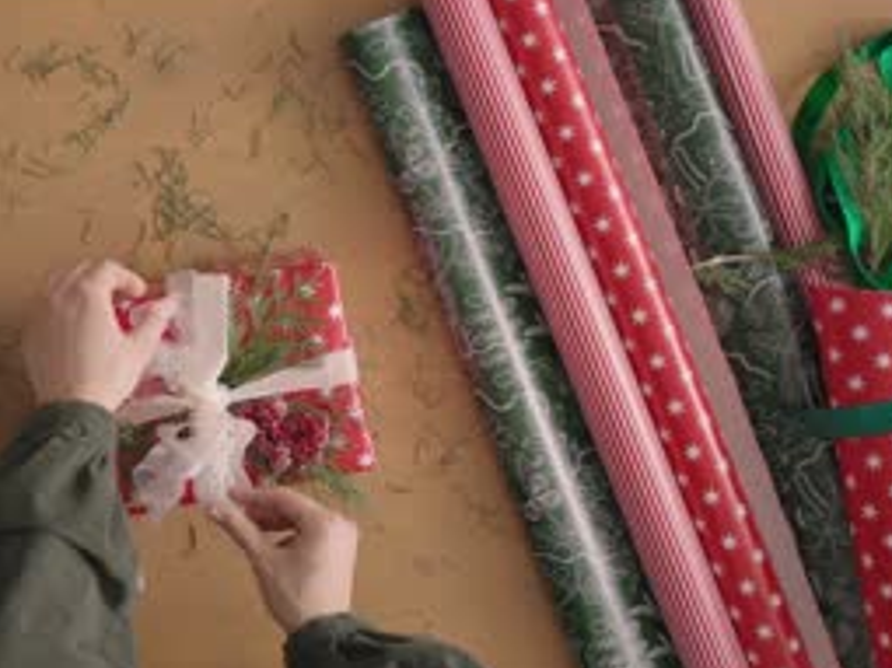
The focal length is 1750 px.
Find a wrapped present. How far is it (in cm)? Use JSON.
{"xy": [246, 389], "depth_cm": 138.9}
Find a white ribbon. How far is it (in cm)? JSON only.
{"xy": [208, 400], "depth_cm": 136.6}
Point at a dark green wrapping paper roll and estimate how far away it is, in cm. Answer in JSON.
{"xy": [732, 257], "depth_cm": 141.2}
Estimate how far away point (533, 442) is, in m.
1.413
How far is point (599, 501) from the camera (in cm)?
141.6
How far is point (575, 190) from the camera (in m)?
1.396
